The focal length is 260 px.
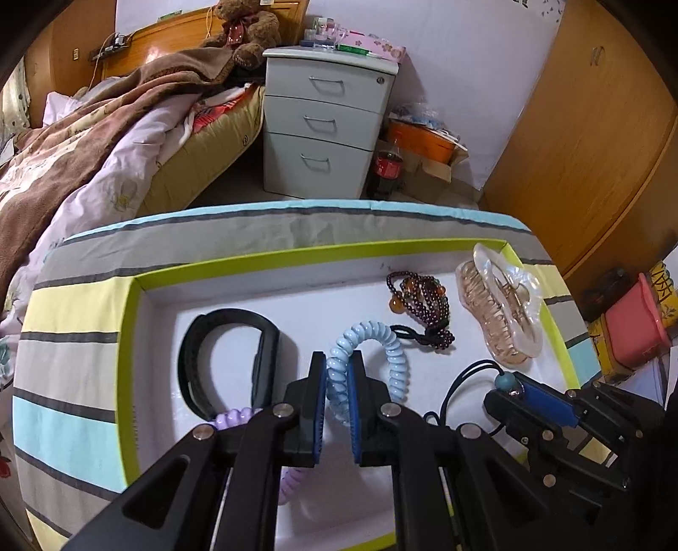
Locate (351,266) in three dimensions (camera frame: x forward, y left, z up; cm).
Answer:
(16.1, -1.0, 1.6)

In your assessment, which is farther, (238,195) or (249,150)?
(238,195)

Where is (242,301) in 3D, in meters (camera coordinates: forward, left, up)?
(0.151, 0.056, -0.006)

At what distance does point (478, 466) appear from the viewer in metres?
0.052

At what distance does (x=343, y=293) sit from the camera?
168 mm

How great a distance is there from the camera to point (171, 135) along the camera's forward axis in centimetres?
45.2

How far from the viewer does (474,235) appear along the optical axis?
0.233 metres

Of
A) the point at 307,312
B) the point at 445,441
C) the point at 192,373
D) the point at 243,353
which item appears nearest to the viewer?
the point at 445,441

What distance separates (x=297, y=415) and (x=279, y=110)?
88.0 centimetres

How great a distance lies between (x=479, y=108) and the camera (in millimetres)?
844

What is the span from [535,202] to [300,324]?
962 mm

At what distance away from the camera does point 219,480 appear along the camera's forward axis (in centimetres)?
5.8

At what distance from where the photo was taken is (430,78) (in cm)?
79.7

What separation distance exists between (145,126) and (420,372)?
2.111ft

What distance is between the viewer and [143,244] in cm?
16.4

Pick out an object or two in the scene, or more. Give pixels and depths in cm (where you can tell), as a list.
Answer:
- lime-rimmed tray (131,339): 10.4 cm
- striped table (68,347)
- pale blue spiral hair tie (373,360)

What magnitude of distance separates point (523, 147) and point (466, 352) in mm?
1138
